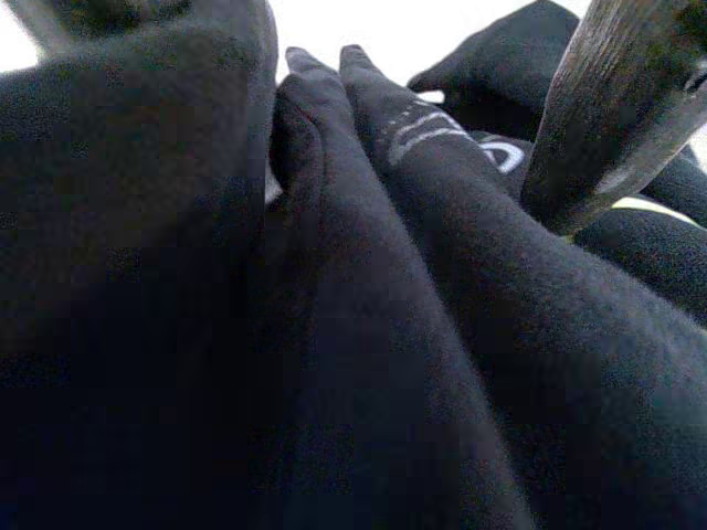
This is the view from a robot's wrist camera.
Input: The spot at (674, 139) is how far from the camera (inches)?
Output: Around 2.6 inches.
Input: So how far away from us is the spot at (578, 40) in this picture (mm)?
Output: Around 69 millimetres.
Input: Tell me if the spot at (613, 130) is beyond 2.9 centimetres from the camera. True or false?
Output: True.
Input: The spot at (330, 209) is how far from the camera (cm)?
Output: Around 7.1 centimetres.
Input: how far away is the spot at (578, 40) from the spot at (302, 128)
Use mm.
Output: Around 54 millimetres.
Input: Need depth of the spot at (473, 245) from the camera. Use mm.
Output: Around 63 millimetres.
